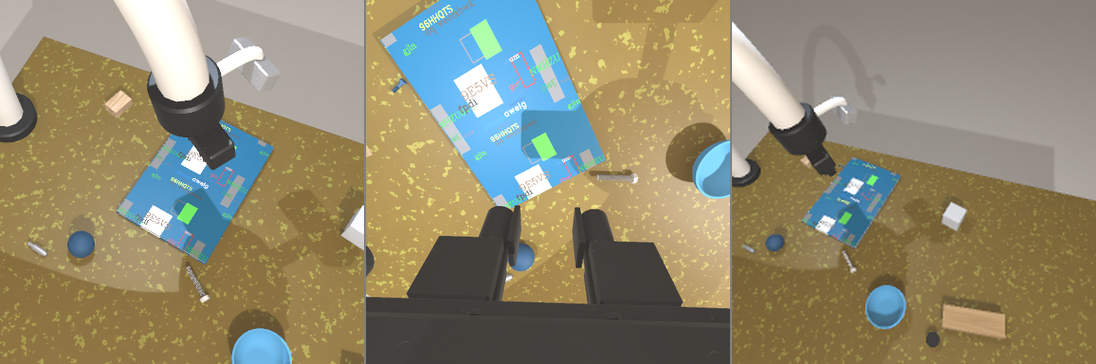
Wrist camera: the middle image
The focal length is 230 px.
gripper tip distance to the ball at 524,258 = 9 inches.
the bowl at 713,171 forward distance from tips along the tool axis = 8 inches.
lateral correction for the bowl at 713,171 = Right.
